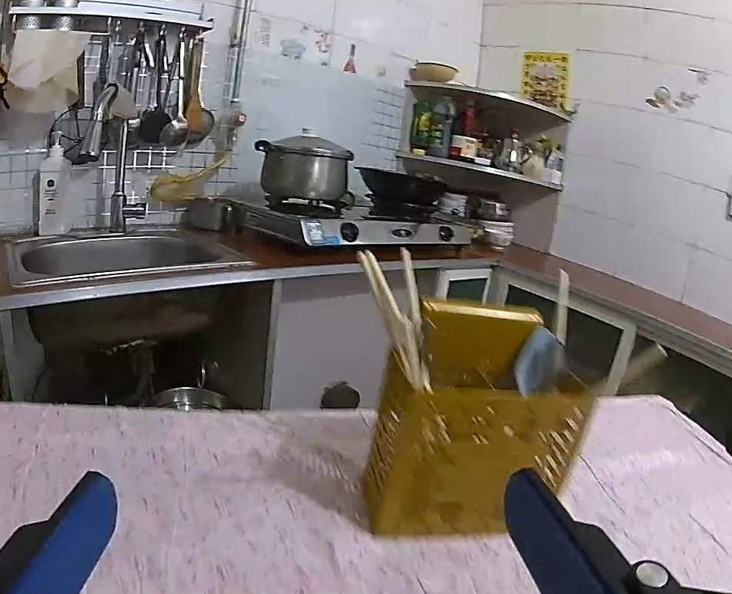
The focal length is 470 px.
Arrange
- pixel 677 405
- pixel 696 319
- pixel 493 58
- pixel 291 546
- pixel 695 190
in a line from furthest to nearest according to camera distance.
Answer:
1. pixel 493 58
2. pixel 695 190
3. pixel 696 319
4. pixel 677 405
5. pixel 291 546

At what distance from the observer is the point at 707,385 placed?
116.6 cm

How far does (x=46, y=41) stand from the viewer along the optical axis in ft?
2.756

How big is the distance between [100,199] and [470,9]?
1971 millimetres

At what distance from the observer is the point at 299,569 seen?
0.279 metres

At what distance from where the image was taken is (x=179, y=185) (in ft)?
4.353

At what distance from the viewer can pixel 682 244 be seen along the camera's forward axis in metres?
1.630

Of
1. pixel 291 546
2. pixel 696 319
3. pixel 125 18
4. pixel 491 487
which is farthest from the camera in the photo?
pixel 696 319

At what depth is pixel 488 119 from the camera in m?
2.002

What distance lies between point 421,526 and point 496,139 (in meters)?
1.965

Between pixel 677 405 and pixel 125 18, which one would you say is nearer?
pixel 125 18

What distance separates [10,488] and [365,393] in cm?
125.5

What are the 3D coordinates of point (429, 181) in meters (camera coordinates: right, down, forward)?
(0.212, -0.381, 1.524)

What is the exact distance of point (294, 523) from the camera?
32.2 centimetres

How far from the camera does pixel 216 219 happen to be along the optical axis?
1.357 meters

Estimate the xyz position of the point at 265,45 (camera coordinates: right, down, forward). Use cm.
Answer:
(-31.3, -86.2, 142.5)

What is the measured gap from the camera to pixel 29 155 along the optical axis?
3.362 ft

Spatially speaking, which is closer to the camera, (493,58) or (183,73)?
(183,73)

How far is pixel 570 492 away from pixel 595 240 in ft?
5.823

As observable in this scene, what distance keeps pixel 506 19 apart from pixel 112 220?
6.812 feet

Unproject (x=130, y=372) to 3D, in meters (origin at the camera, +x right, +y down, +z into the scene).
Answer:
(-0.650, 0.201, 1.186)

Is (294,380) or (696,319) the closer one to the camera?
(294,380)

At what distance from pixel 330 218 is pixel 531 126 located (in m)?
1.307
